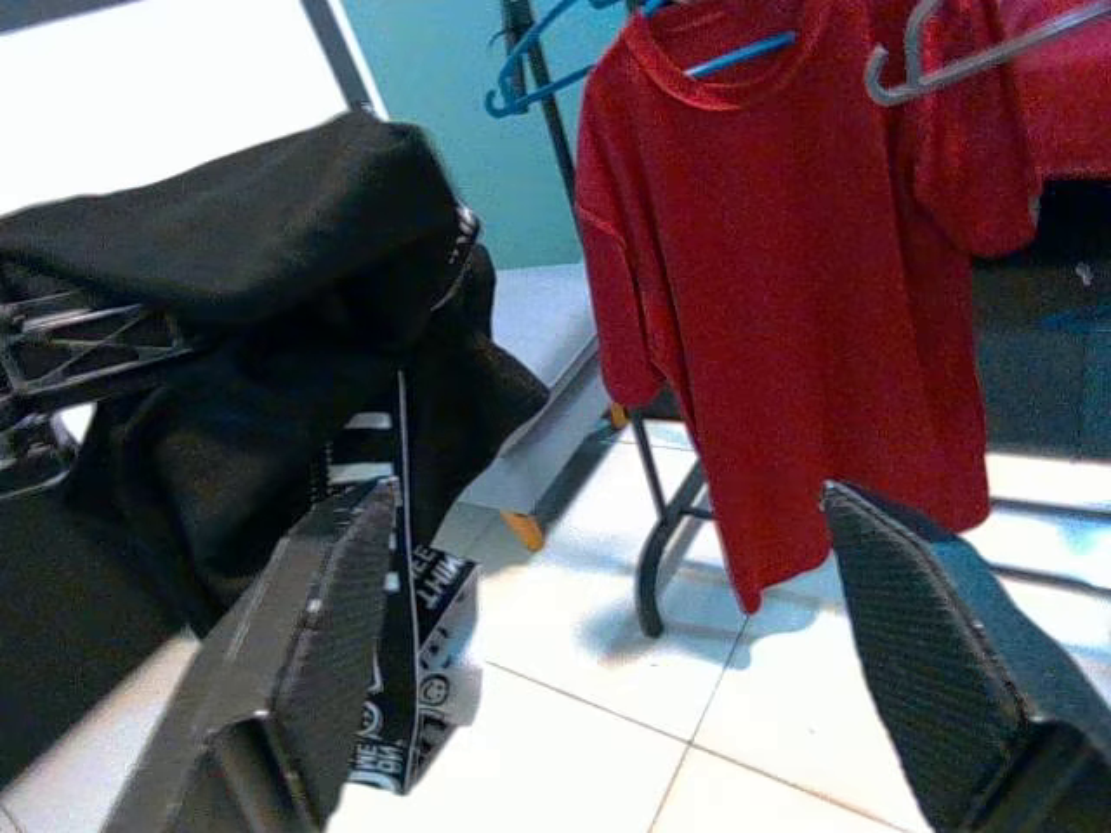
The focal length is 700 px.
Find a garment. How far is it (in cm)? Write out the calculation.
Position in the image: (782, 226)
Edge pixels: (599, 327), (968, 266)
Size in the image = √((968 − 599)² + (327 − 266)²) = 374 px
Physical size ≈ 35.2 cm
Depth = focal length × physical size / size in the image = 700 × 35.2 / 374 = 65.9 cm
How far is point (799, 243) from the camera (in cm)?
62.2
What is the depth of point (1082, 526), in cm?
88.6
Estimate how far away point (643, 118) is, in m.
0.575
